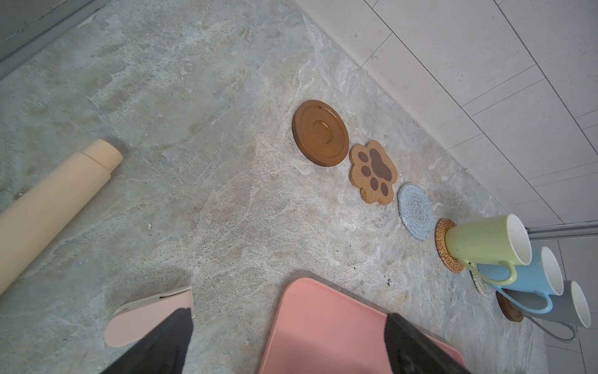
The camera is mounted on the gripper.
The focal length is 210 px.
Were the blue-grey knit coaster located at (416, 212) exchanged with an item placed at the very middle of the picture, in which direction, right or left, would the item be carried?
Right
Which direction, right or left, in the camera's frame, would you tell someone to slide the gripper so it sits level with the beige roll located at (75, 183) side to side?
Left
